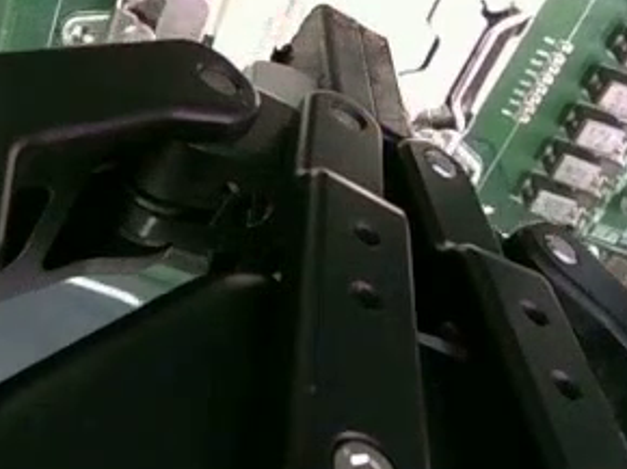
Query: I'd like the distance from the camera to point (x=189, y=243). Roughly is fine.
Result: Somewhere near 11 cm.
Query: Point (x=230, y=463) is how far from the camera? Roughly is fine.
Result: 7 cm.
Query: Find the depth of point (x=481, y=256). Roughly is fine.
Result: It's about 11 cm away.
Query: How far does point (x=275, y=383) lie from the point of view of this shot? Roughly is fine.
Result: 8 cm.
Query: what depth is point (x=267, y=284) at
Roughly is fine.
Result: Looks like 9 cm.
